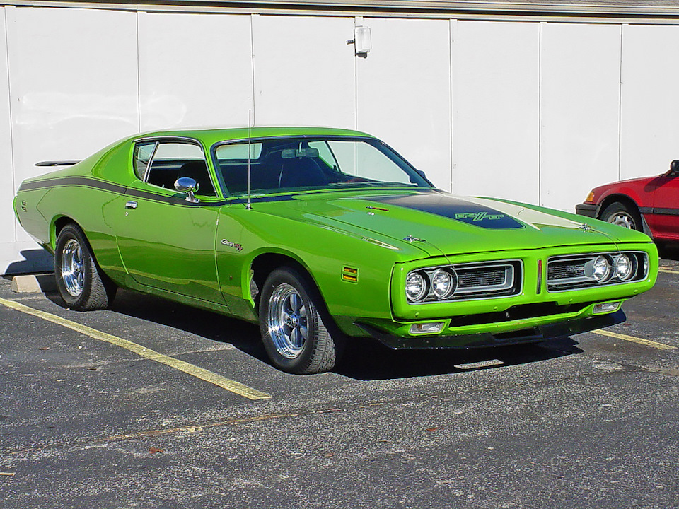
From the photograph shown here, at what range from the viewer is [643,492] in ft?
13.0

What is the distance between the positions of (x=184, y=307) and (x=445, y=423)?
3.98m

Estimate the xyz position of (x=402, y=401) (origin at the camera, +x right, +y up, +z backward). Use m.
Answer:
(0.33, -0.77, -5.31)

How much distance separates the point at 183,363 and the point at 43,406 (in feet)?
3.74

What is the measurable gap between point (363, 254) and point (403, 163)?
2.21 meters

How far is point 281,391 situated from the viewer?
5555mm

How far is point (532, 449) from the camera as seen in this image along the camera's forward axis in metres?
4.49

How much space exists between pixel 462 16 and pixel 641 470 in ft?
32.3

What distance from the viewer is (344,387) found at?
5609mm

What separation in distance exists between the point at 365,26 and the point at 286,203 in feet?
22.1

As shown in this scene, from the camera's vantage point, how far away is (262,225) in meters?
5.98

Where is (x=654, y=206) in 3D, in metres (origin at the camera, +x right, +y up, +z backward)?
(3.44, 0.53, -11.02)

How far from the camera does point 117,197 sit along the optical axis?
291 inches

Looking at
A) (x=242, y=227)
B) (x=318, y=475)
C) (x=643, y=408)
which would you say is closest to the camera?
(x=318, y=475)

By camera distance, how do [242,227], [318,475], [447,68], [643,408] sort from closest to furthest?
1. [318,475]
2. [643,408]
3. [242,227]
4. [447,68]

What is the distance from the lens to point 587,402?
5.26m

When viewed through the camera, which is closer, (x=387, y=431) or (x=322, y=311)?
(x=387, y=431)

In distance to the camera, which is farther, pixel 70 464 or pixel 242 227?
pixel 242 227

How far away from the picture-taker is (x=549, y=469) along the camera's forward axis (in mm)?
4227

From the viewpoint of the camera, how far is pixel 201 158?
6.91 m

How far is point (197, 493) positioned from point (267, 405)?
1.32 metres

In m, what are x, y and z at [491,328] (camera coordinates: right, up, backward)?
(0.82, -0.40, -5.44)

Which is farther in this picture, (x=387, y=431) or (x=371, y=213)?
(x=371, y=213)
